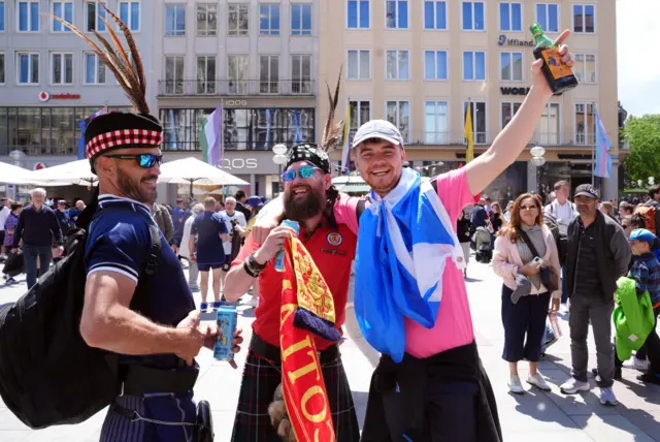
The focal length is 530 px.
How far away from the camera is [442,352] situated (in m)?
2.22

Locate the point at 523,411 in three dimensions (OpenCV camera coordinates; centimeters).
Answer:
(175, 172, 479)

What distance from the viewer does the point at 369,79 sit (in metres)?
31.8

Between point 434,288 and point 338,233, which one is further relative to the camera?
point 338,233

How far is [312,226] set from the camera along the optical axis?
2.78 meters

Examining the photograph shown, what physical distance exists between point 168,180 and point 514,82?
2515cm

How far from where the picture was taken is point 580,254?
5.38m

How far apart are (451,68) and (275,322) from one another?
103 feet

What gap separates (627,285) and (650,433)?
65.3 inches

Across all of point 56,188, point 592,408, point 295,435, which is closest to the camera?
point 295,435

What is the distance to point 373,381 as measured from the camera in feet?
7.79

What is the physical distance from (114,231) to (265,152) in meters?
31.0

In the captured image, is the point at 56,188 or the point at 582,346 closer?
the point at 582,346

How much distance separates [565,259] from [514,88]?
28371 millimetres

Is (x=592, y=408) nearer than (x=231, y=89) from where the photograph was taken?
Yes

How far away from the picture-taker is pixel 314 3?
32.3 m

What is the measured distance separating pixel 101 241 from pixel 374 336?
1124 millimetres

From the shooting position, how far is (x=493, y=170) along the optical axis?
2.23 meters

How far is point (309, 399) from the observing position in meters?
2.07

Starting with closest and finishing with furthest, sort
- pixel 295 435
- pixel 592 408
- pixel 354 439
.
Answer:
pixel 295 435 → pixel 354 439 → pixel 592 408

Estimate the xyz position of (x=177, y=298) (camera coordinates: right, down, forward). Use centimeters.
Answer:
(-59, 30, 204)

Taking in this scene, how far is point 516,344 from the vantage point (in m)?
5.23

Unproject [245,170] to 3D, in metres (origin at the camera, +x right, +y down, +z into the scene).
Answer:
(-5.11, -3.04, 32.09)
